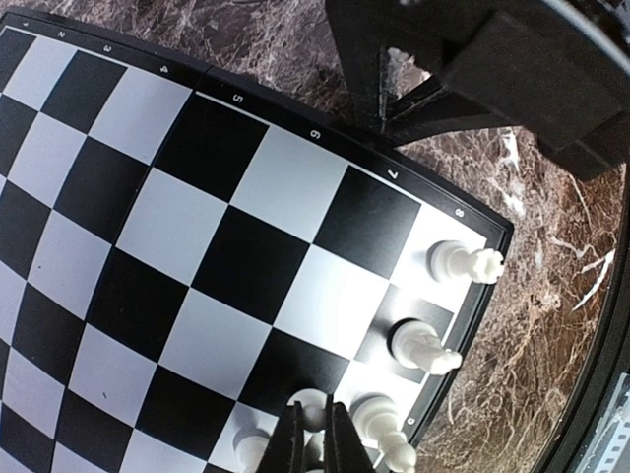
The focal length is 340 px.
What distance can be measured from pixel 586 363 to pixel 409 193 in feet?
0.550

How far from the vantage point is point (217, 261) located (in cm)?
11.2

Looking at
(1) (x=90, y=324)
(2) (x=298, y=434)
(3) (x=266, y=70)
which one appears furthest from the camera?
(3) (x=266, y=70)

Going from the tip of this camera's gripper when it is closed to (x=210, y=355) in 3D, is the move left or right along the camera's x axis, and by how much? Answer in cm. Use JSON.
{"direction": "left", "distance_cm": 3.6}

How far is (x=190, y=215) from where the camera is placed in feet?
0.366

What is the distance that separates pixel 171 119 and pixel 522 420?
0.225 m

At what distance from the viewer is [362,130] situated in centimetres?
12.0

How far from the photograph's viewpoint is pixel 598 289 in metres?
0.152

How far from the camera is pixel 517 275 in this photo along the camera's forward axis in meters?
0.144

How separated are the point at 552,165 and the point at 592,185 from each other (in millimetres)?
40

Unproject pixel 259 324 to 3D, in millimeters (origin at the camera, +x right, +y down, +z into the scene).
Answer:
(-16, 30, 113)

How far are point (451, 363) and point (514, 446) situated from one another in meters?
0.121

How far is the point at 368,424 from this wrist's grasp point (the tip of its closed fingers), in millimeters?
28

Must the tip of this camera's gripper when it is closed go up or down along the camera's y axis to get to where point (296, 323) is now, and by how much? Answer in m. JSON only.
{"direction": "up", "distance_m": 0.024}

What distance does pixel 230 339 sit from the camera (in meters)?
0.112

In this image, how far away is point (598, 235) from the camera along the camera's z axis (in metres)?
0.153

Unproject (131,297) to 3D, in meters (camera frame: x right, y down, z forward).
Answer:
(-0.062, 0.021, 0.108)

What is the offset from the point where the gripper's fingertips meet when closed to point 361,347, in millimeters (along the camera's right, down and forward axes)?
(17, -15, 24)

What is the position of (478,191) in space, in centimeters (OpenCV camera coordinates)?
(8.0, -2.2, 14.3)

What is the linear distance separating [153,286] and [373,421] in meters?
0.091

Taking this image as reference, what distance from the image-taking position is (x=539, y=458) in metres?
0.144

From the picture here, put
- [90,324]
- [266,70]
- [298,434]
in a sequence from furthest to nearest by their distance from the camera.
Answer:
[266,70] → [90,324] → [298,434]

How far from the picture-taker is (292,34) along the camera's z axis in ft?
0.445

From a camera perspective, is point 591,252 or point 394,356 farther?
point 591,252

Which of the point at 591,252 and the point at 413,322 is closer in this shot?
the point at 413,322

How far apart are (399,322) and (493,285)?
0.045 m

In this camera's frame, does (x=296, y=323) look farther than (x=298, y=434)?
Yes
